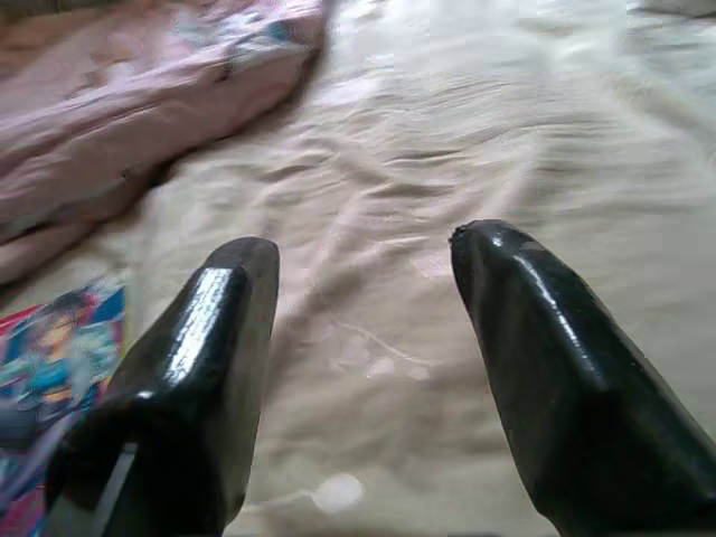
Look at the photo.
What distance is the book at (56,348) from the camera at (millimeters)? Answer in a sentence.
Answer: The book at (56,348) appears at a camera distance of 297 millimeters.
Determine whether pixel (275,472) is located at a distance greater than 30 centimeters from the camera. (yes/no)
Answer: no
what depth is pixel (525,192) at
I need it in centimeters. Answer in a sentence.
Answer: The distance between the lens and pixel (525,192) is 30.6 centimeters.
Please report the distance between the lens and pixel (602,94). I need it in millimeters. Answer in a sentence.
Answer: Seen from the camera, pixel (602,94) lies at a depth of 374 millimeters.
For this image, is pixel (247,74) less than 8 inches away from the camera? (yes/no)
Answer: no
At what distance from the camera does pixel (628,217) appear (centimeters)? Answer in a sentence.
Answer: The camera sees pixel (628,217) at a depth of 26.9 centimeters.
